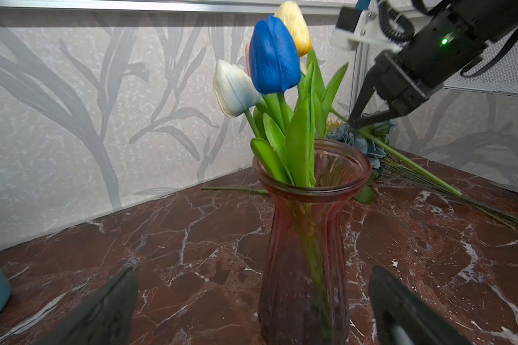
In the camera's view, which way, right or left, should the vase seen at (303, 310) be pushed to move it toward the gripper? Left
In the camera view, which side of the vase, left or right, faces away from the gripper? Right
